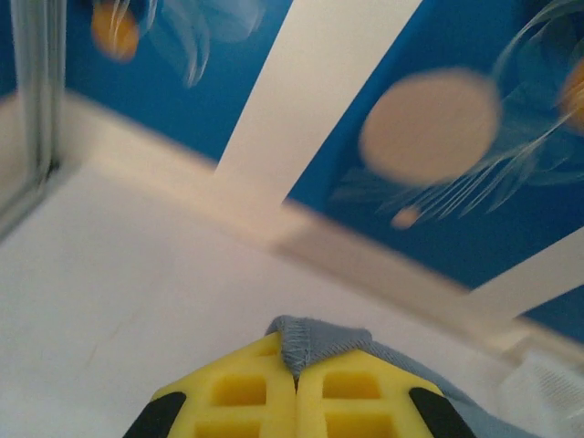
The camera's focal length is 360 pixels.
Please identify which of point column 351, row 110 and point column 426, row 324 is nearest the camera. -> Point column 351, row 110
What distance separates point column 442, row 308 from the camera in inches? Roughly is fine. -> About 29 inches
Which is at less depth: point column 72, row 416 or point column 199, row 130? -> Point column 72, row 416
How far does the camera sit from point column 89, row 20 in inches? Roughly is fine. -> About 18 inches
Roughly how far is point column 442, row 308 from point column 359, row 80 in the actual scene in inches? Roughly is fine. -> About 21 inches
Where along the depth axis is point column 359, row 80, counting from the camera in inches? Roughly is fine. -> About 18 inches
